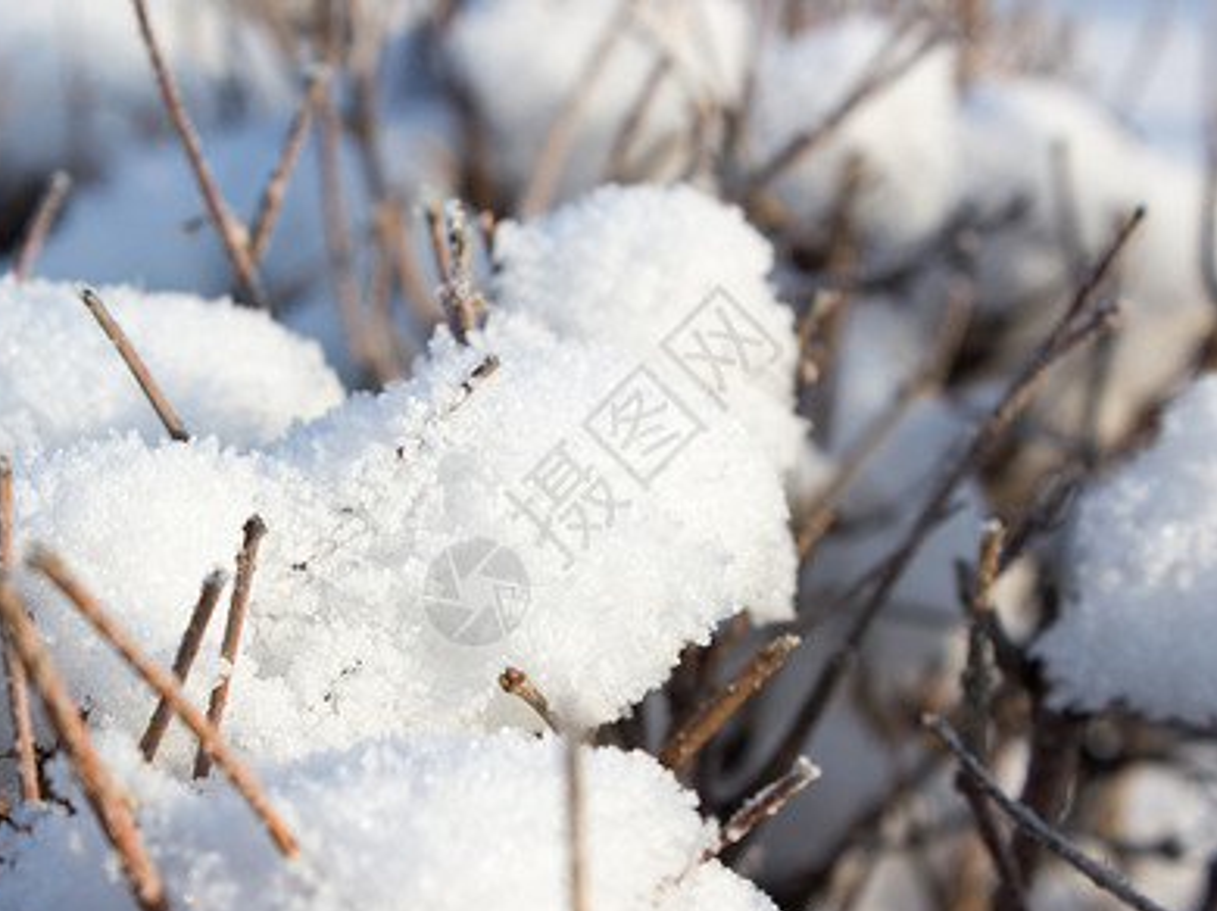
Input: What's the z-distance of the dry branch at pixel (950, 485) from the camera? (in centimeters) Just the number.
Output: 40
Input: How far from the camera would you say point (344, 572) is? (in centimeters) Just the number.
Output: 33
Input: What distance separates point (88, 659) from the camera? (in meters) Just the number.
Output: 0.31
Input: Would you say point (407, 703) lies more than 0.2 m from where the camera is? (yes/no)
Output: yes
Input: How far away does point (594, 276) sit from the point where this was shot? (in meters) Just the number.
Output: 0.39
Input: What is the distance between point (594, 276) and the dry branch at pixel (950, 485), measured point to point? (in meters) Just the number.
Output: 0.09
